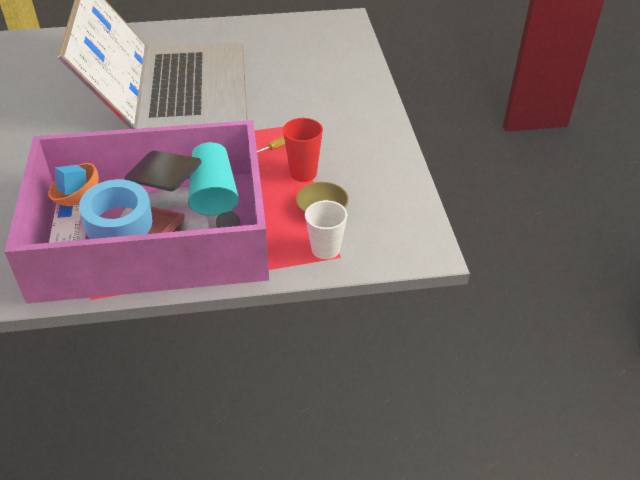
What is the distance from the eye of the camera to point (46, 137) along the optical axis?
132.7 centimetres

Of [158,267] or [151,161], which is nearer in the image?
[158,267]

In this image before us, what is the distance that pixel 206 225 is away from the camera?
1.326 m

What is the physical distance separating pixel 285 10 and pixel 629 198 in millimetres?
2062

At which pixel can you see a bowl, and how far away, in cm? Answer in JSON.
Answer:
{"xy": [321, 194], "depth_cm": 138.9}

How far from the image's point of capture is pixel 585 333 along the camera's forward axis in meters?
2.348

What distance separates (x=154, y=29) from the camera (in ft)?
6.103

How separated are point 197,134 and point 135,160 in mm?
131

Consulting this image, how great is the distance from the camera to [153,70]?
169.6 cm

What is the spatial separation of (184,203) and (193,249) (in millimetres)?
223

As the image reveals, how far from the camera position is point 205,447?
80.75 inches

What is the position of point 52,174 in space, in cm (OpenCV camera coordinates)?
(-50.5, -12.4, 137.9)

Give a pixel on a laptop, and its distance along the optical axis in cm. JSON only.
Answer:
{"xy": [152, 72], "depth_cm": 169.0}

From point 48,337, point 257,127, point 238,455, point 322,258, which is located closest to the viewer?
point 322,258

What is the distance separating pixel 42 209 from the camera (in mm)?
1303

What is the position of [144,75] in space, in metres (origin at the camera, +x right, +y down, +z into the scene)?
(-0.404, -0.378, 1.681)

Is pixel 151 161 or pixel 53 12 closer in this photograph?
pixel 151 161

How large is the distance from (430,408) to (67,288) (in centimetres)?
127.6

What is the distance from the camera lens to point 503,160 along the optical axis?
299.2cm
